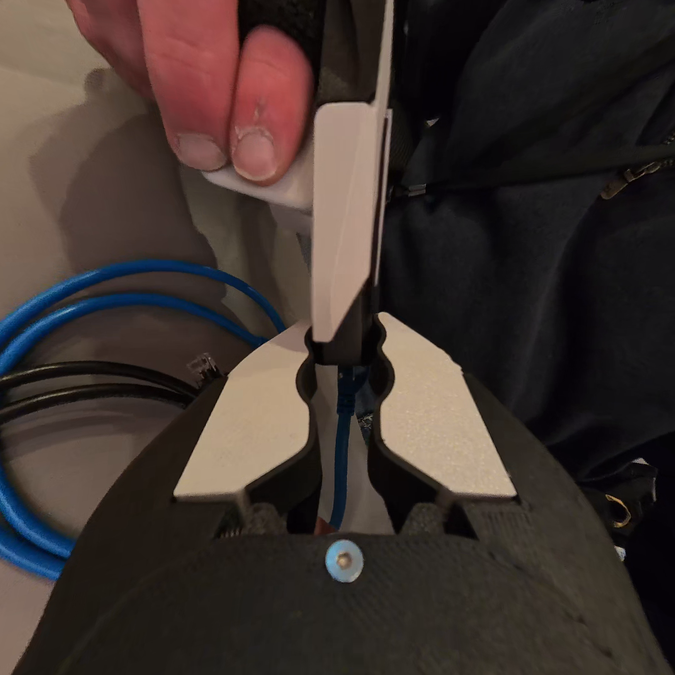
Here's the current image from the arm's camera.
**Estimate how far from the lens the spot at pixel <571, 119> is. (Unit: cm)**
21.1

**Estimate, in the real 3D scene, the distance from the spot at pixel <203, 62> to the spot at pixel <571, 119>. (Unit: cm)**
24.5

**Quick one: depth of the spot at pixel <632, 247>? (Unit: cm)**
20.3

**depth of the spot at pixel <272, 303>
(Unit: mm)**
232

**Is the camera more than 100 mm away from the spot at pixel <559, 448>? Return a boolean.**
True

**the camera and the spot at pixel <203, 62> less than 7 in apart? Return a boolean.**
True

